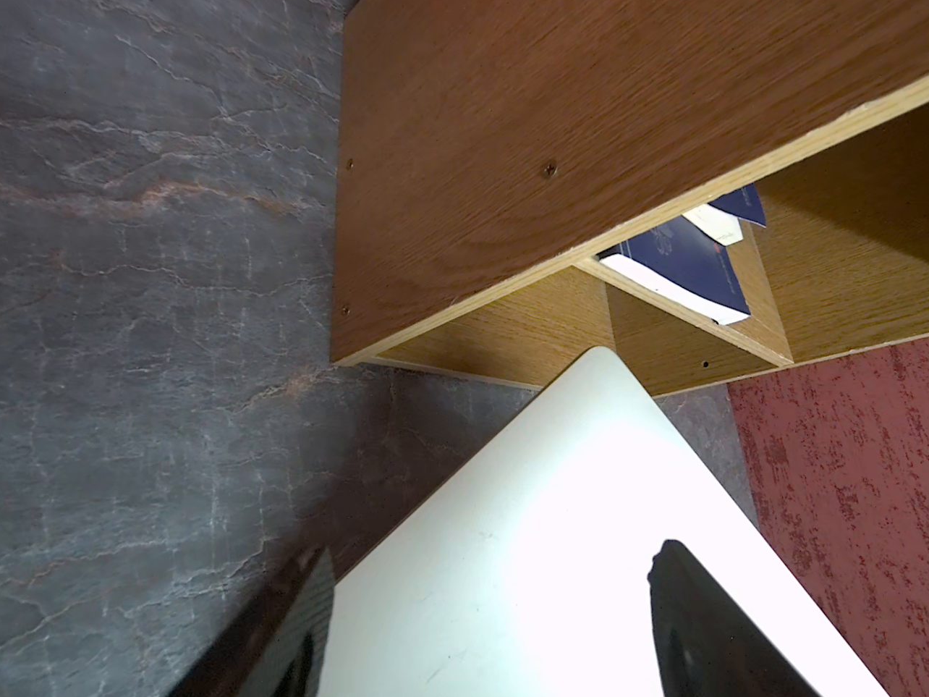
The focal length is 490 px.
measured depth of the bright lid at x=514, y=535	7.4 inches.
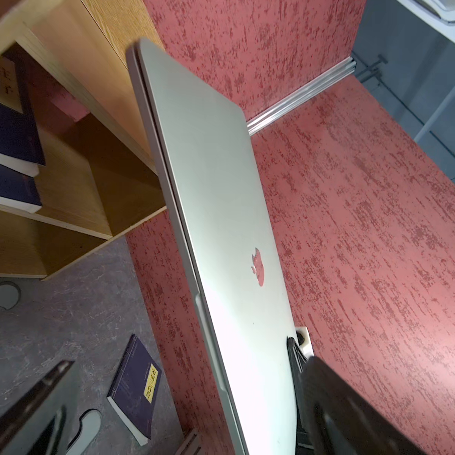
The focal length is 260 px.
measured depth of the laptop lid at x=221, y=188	7.5 inches.
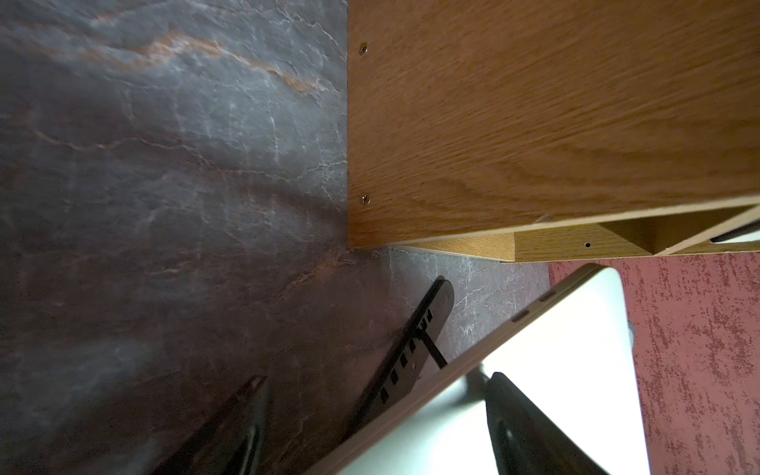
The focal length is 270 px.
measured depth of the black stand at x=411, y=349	8.0 inches.
